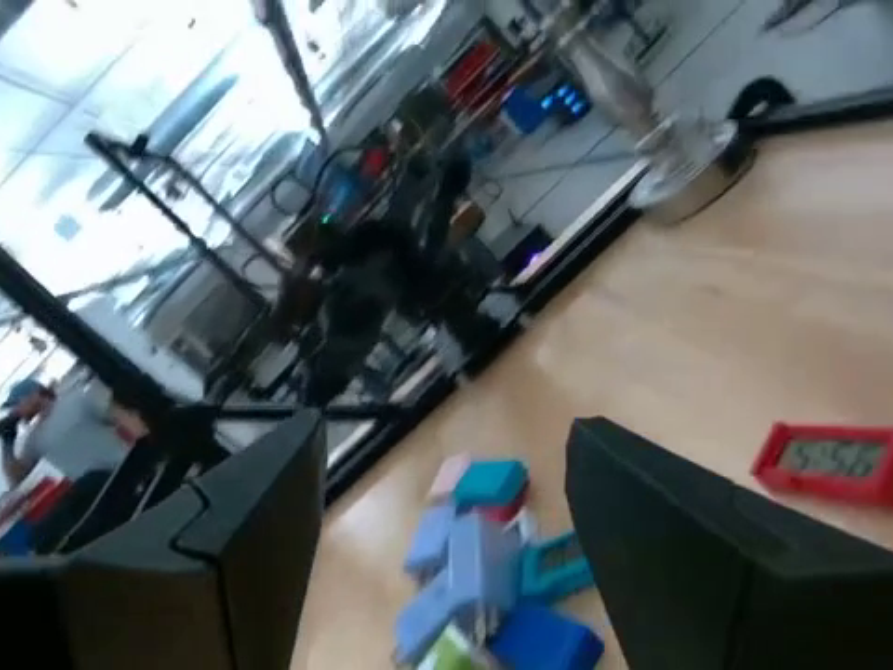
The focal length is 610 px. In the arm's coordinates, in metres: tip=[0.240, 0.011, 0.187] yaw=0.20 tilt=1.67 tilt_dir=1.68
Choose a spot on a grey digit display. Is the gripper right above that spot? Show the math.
Grey digit display: pixel (815, 456)
Going straight down, the gripper lands: below the image
Offset right in the image ≈ 0.081 m
Offset up in the image ≈ 0.166 m
Image right, in the arm's axes = (cos(yaw), sin(yaw)) = (cos(0.20), sin(0.20)) = (0.980, 0.199)
Image up, in the arm's axes = (-sin(yaw), cos(yaw)) = (-0.199, 0.980)
Move = offset right × image right + offset up × image up = 0.081 × (0.980, 0.199) + 0.166 × (-0.199, 0.980) = (0.046, 0.179) m
Goal = tip + move = (0.240, 0.011) + (0.046, 0.179) = (0.286, 0.190) m
Distance to move = √(0.046² + 0.179²) = 0.185 m
Lined up (within 0.02 m)? 0.185 ≥ 0.02, so no
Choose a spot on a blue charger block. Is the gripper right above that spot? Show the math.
Blue charger block: pixel (542, 641)
Going straight down, the gripper lands: below the image
Offset right in the image ≈ -0.086 m
Offset up in the image ≈ 0.179 m
Image right, in the arm's axes = (cos(yaw), sin(yaw)) = (cos(0.20), sin(0.20)) = (0.980, 0.199)
Image up, in the arm's axes = (-sin(yaw), cos(yaw)) = (-0.199, 0.980)
Move = offset right × image right + offset up × image up = -0.086 × (0.980, 0.199) + 0.179 × (-0.199, 0.980) = (-0.120, 0.158) m
Goal = tip + move = (0.240, 0.011) + (-0.120, 0.158) = (0.120, 0.169) m
Distance to move = √((-0.120)² + 0.158²) = 0.198 m
Lined up (within 0.02 m)? 0.198 ≥ 0.02, so no
